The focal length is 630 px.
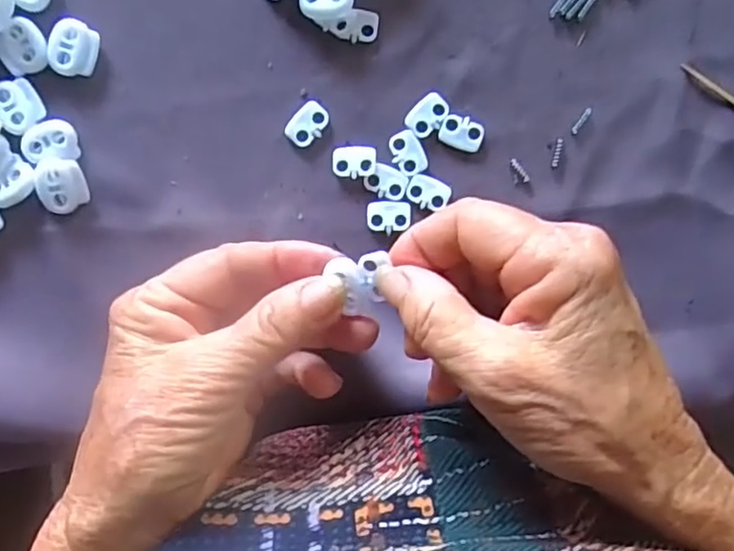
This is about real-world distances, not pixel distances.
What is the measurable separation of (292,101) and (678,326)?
198mm

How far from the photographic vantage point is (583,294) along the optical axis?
0.603 feet

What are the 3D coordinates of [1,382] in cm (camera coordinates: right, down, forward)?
(-15.6, 4.5, 26.9)

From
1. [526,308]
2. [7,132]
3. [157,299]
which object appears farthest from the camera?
[7,132]

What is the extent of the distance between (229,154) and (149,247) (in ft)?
0.175

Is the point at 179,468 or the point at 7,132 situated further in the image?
the point at 7,132

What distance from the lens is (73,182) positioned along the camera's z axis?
261 millimetres

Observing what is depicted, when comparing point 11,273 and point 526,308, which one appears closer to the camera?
point 526,308

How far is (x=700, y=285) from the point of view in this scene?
0.919ft

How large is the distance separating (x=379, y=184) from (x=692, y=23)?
0.487 ft

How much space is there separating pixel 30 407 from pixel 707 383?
0.975ft

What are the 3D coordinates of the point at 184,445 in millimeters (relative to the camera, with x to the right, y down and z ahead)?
(-60, 56, 207)

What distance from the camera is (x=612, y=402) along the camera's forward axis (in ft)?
0.596

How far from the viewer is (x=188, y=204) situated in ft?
0.882

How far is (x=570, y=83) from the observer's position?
27.0cm

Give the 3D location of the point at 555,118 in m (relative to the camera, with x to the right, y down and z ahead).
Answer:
(0.081, -0.068, 0.271)

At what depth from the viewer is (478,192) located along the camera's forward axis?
0.273 m

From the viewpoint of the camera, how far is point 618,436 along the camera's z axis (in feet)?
0.595

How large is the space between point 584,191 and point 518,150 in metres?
0.034

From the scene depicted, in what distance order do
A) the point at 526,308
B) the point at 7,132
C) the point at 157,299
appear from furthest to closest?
the point at 7,132 → the point at 157,299 → the point at 526,308

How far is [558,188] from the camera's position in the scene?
0.273 meters

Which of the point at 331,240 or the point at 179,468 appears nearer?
the point at 179,468

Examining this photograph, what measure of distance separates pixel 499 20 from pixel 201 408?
0.637ft
